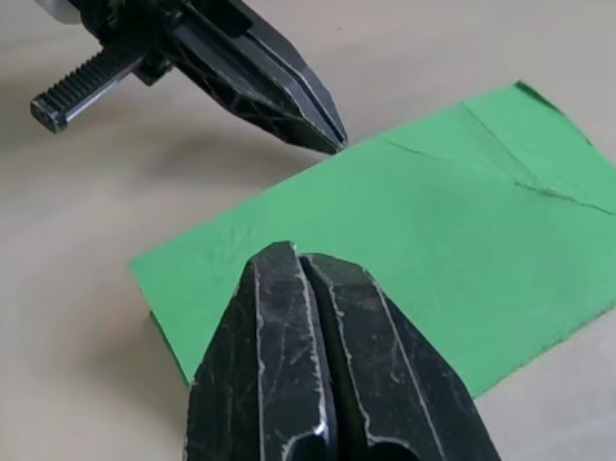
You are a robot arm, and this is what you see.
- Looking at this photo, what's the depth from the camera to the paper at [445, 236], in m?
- Roughly 0.166 m.
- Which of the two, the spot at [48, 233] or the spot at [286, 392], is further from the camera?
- The spot at [48, 233] is further away.
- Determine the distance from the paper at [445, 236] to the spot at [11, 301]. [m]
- Approximately 0.129 m.
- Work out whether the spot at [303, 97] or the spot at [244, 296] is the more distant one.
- The spot at [303, 97] is the farther one.
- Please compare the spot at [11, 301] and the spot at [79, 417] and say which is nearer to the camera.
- The spot at [79, 417] is nearer.
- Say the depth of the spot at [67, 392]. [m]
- Depth: 0.156 m.
